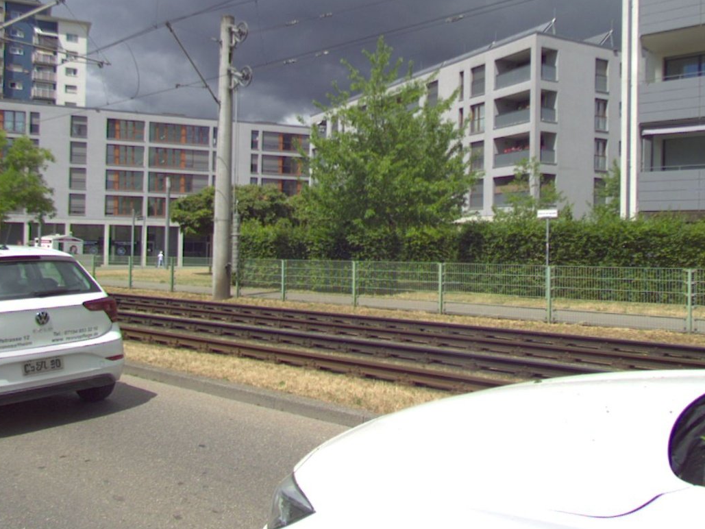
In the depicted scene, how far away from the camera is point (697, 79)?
67.0 ft

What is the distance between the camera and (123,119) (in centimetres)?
7550

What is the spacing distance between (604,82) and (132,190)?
168 feet

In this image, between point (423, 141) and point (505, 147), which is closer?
point (423, 141)

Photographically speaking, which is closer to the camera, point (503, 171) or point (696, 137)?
point (696, 137)

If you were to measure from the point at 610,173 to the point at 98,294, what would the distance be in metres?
48.3

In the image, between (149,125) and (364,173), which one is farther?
(149,125)

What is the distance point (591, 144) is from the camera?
158ft

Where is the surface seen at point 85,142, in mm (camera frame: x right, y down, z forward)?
(-29322, -12999, 74130)

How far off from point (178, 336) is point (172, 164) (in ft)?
231

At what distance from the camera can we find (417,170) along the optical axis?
1908 centimetres

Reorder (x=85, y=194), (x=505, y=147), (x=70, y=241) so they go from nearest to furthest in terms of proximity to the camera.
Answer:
(x=505, y=147), (x=70, y=241), (x=85, y=194)

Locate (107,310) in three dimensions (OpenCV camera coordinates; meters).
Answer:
(-2.14, 0.39, 5.94)

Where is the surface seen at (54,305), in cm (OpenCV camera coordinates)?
(-238, 32, 545)

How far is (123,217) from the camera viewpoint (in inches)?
2993

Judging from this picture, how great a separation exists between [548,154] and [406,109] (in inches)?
1073

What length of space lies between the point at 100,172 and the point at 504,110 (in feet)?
152

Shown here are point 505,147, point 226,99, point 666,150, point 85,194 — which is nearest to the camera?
point 226,99

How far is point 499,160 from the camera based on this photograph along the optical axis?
161ft

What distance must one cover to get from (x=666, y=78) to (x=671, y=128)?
122 inches

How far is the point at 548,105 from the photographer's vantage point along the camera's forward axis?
155 ft

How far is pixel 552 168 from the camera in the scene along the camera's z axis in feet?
152

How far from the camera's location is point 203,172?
3122 inches
